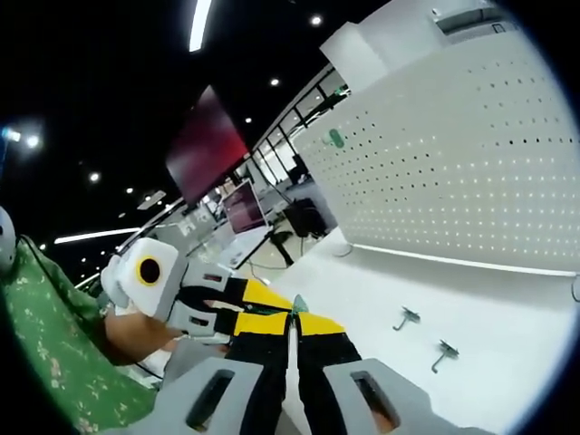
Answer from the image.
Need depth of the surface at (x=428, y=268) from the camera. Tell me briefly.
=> The depth is 32.8 centimetres.
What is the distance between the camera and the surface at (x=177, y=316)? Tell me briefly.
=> Close to 14.6 centimetres.
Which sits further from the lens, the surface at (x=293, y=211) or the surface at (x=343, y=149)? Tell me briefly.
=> It would be the surface at (x=293, y=211).
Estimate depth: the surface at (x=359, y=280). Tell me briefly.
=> Approximately 43.3 centimetres.
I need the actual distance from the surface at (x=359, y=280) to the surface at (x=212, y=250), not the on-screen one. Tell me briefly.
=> Just about 479.0 centimetres.
